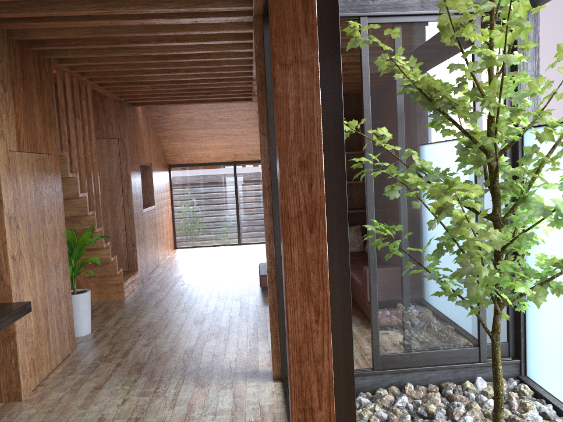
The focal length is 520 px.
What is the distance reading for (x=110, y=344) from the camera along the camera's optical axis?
4240mm

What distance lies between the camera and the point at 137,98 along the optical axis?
6.43m

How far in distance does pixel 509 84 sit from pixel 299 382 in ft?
5.00

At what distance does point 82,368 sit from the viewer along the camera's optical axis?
373 cm

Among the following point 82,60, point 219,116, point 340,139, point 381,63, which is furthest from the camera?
point 219,116

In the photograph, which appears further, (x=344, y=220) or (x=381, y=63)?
(x=381, y=63)

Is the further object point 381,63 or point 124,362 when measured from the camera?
point 124,362

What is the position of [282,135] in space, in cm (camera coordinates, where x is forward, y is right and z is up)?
(114, 0, 17)

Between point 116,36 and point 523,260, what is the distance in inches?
112

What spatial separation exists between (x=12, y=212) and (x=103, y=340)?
1.57 m

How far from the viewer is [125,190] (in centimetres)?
647

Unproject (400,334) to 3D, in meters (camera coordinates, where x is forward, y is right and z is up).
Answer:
(3.39, 0.79, -0.82)

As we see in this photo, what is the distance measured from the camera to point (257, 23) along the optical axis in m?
3.17

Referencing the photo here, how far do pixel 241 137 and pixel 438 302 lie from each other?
6011 millimetres

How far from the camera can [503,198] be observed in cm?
234

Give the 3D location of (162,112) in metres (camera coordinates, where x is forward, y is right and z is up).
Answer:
(8.09, -1.85, 1.54)

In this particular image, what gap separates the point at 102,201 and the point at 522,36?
17.6 ft

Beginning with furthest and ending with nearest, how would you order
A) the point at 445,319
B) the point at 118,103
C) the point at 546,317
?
the point at 118,103, the point at 445,319, the point at 546,317

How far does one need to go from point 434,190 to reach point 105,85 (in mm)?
4461

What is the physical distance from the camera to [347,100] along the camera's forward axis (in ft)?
22.9

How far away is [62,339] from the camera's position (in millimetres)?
3937

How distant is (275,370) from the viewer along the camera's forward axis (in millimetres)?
3343

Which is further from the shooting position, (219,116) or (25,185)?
(219,116)
